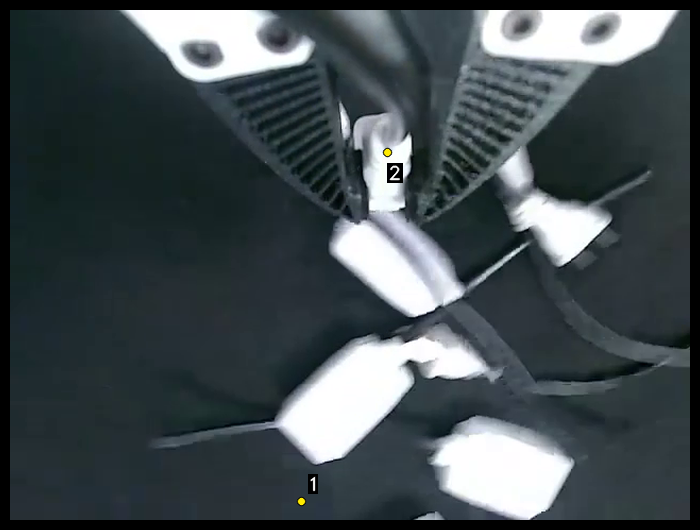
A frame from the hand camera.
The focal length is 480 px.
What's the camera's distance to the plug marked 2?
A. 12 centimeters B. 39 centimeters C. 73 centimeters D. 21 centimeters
A.
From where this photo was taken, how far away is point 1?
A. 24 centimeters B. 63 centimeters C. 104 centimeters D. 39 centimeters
A.
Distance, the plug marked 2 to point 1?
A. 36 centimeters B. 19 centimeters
B.
